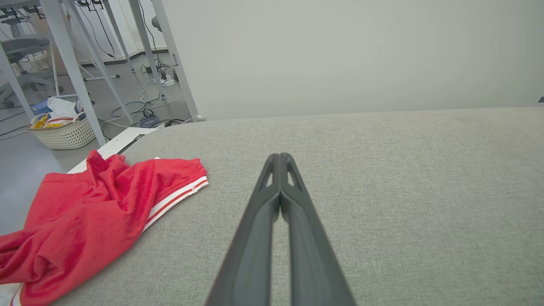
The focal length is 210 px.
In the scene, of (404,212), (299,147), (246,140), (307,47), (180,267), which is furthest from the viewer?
(307,47)

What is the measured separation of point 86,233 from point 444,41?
82.4 cm

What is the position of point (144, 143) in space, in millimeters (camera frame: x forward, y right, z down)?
(438, -269, -5)

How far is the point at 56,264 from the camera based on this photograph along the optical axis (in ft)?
0.630

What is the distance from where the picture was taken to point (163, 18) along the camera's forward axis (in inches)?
22.37

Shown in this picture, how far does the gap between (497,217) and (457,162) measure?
0.094 metres

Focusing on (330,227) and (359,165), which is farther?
(359,165)

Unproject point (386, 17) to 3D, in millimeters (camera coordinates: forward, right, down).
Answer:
(517, 295, -327)

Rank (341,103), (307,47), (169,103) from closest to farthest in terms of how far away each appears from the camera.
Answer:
(307,47) → (341,103) → (169,103)

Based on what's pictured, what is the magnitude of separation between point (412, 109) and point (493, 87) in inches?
9.28

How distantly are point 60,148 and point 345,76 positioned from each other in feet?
4.781

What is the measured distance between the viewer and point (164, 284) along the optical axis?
0.206m

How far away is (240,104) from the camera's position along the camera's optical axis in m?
0.710

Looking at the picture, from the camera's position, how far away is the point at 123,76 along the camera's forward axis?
2.128 m

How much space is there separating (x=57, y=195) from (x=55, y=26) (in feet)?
2.666

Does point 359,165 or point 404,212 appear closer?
point 404,212

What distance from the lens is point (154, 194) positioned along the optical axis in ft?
0.848

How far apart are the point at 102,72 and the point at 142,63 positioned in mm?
1545

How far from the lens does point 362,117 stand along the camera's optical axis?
1.438 ft

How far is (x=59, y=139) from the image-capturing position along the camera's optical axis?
1.032 metres

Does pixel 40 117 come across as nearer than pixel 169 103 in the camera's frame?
Yes

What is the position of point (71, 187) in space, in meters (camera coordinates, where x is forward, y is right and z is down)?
(0.310, -0.309, 0.065)

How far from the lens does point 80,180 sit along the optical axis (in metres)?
0.322
